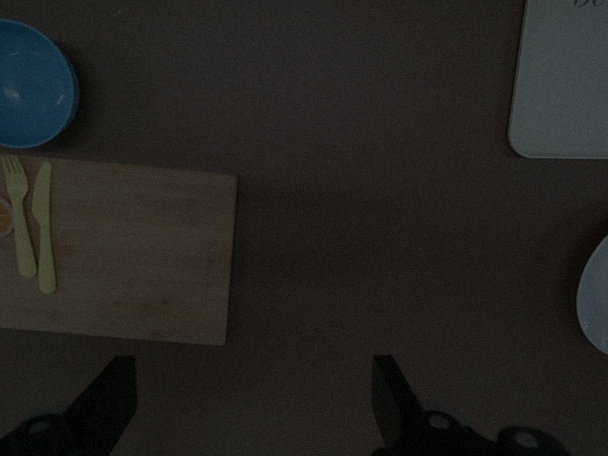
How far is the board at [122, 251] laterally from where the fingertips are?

0.194 meters to the left

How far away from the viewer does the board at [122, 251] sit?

0.515 meters

